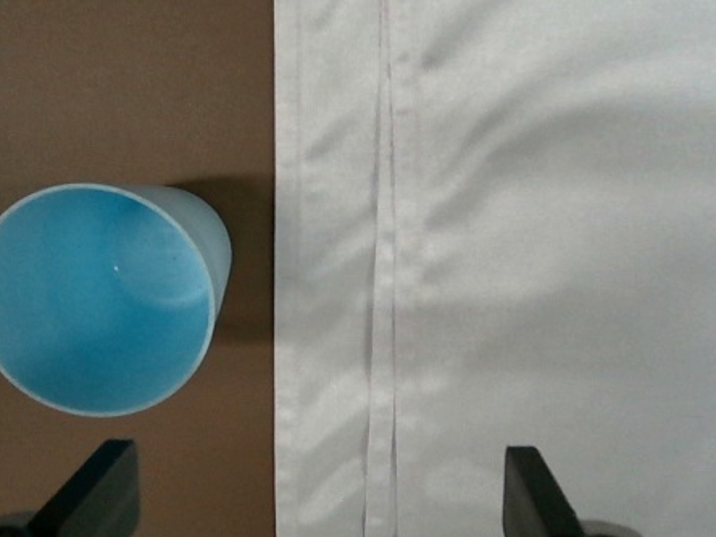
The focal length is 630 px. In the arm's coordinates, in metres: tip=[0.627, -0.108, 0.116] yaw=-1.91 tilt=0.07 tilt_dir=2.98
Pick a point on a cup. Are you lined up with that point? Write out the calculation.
Cup: pixel (100, 300)
Going straight down, the gripper lands at: (335, 334)
Offset right in the picture: about -0.099 m
Offset up in the picture: about 0.021 m
Picture right, in the arm's axes = (cos(yaw), sin(yaw)) = (cos(-1.91), sin(-1.91)) = (-0.333, -0.943)
Picture up, in the arm's axes = (-sin(yaw), cos(yaw)) = (0.943, -0.333)
Move = offset right * picture right + offset up * picture up = -0.099 * (-0.333, -0.943) + 0.021 * (0.943, -0.333) = (0.053, 0.086) m
Goal = tip + move = (0.627, -0.108) + (0.053, 0.086) = (0.680, -0.022) m
Length of the move = sqrt(0.053^2 + 0.086^2) = 0.101 m
Lined up (within 0.02 m)? 0.101 >= 0.02, so no
